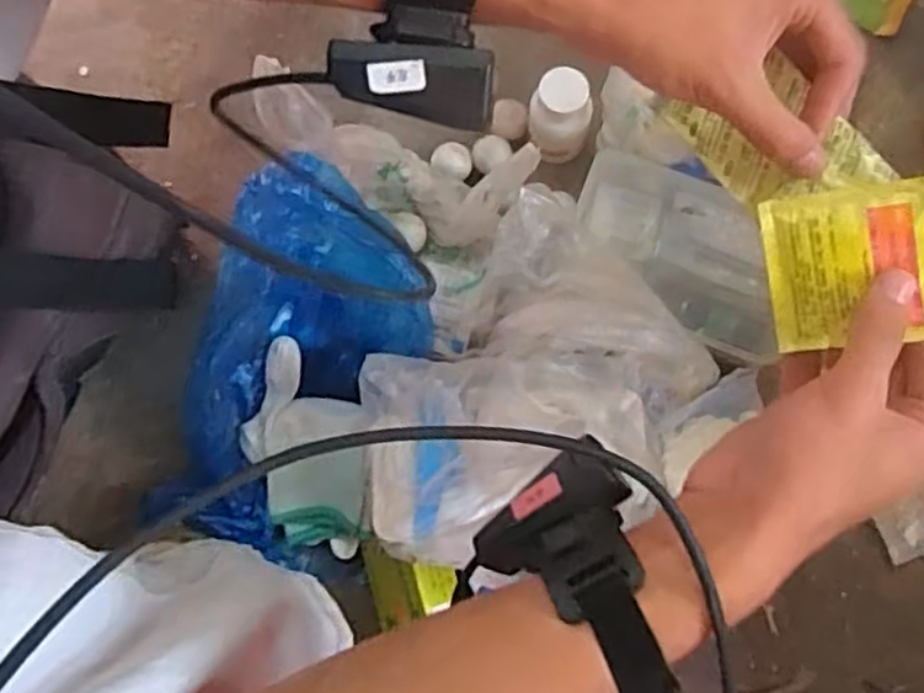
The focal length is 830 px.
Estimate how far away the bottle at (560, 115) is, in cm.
61.8
